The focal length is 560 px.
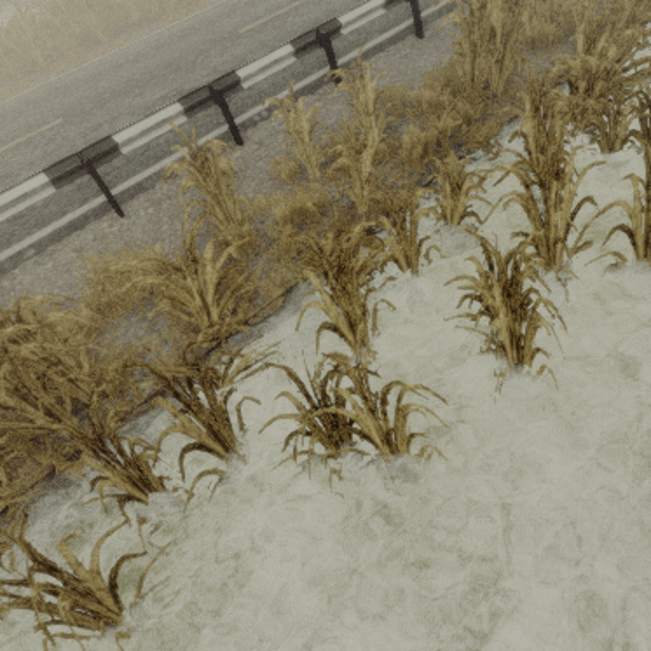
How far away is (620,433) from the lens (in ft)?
14.6

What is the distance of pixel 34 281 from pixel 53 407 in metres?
2.86

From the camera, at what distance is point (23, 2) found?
26.0 metres

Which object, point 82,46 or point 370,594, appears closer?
point 370,594

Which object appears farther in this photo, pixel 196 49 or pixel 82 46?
pixel 82 46

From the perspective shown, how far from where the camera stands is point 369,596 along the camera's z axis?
427cm

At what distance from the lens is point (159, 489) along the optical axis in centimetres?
473

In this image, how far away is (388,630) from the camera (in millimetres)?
4069

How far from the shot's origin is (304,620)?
4.31 meters

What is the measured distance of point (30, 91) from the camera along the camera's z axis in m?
13.1

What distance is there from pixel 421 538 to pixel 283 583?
1.12 meters

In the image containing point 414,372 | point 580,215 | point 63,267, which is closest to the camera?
point 414,372

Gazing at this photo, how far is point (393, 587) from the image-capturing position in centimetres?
425

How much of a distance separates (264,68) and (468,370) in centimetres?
576

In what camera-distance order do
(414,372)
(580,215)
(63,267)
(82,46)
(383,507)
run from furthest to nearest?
(82,46), (63,267), (580,215), (414,372), (383,507)

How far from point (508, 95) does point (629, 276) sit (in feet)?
11.9

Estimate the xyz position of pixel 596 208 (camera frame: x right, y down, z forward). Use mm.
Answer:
(3295, -1426, 6393)

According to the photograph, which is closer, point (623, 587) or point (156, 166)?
point (623, 587)

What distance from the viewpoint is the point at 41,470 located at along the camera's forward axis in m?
4.98

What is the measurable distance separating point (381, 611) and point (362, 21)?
8650mm

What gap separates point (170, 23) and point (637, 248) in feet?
47.0

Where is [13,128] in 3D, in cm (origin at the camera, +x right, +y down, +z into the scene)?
(-589, -380, 1105)

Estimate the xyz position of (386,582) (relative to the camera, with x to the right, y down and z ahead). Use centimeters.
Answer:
(48, 189, 429)
